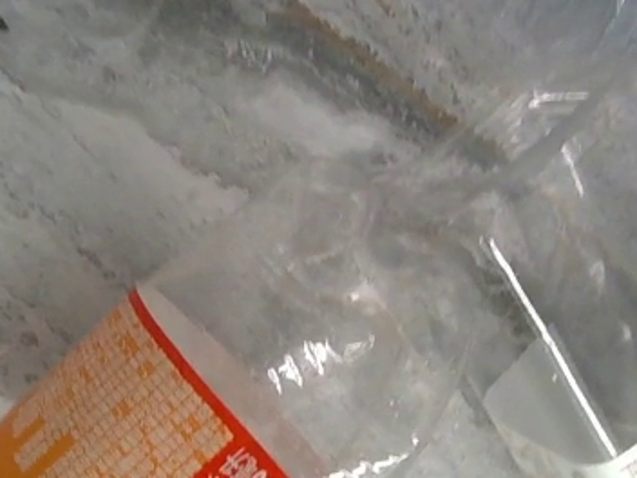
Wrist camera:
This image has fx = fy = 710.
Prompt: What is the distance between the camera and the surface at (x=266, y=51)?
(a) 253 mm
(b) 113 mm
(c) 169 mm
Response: c

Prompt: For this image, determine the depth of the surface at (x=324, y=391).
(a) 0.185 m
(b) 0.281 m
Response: a

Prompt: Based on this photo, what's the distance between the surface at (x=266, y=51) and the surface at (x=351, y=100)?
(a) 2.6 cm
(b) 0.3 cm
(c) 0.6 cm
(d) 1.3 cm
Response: a

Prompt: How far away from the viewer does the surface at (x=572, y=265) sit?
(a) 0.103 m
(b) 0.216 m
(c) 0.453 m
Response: b

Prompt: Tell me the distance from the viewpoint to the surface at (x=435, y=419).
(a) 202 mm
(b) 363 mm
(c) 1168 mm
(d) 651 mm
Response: a

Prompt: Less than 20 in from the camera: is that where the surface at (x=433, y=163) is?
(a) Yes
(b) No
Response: a

